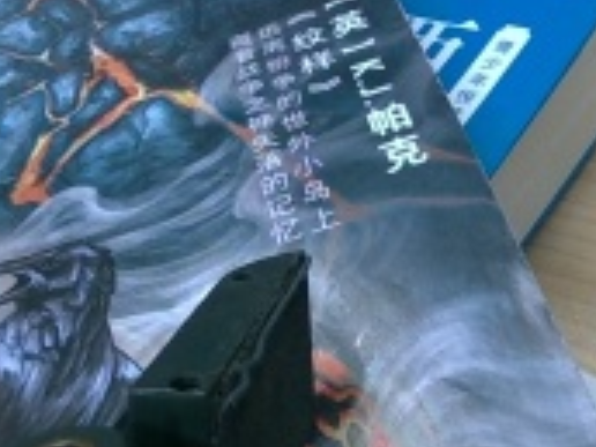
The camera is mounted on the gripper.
(1) please estimate depth for the surface at (112, 129)
Answer in centimeters. Reply in plain English.
Solution: In this image, the depth of the surface at (112, 129) is roughly 15.3 cm.
(2) please estimate depth for the surface at (479, 351)
Answer in centimeters. Reply in plain English.
Solution: In this image, the depth of the surface at (479, 351) is roughly 9.1 cm.
(3) please estimate depth for the surface at (116, 171)
Answer in centimeters. Reply in plain English.
Solution: In this image, the depth of the surface at (116, 171) is roughly 14.2 cm.
(4) please estimate depth for the surface at (576, 53)
Answer in centimeters. Reply in plain English.
Solution: In this image, the depth of the surface at (576, 53) is roughly 14.9 cm.
(5) please estimate depth for the surface at (74, 334)
Answer in centimeters. Reply in plain English.
Solution: In this image, the depth of the surface at (74, 334) is roughly 11.3 cm.
